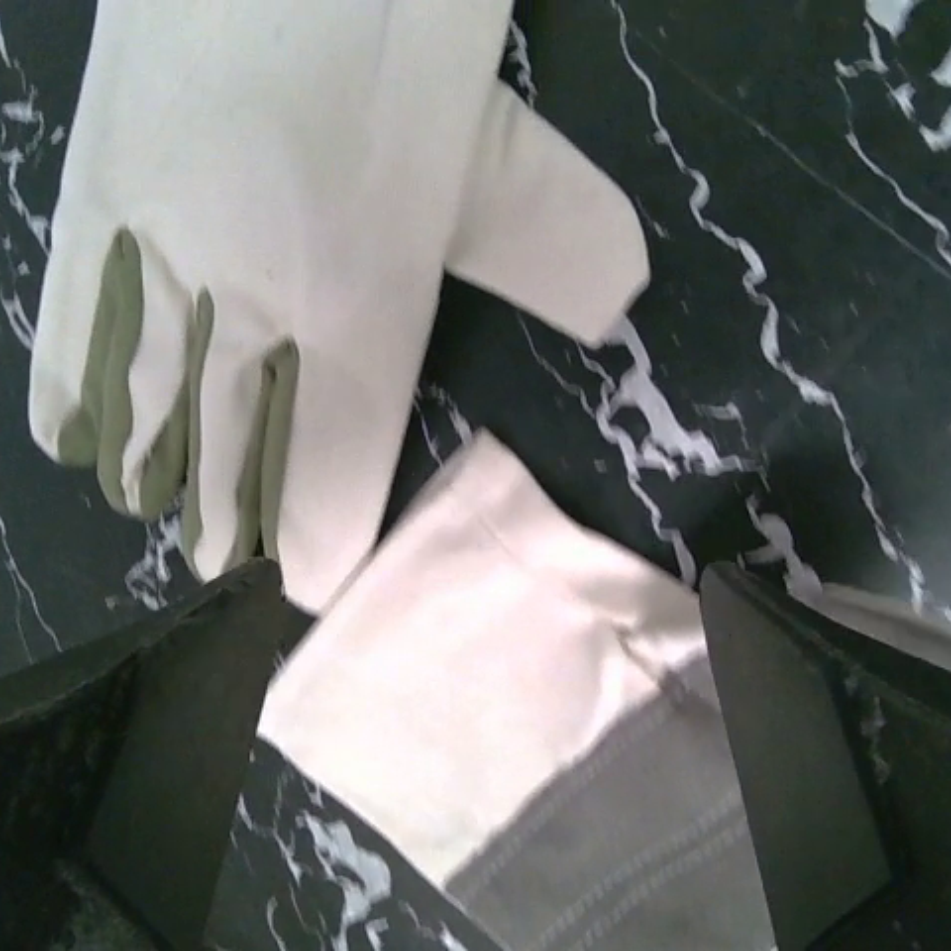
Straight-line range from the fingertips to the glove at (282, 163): 135 millimeters.
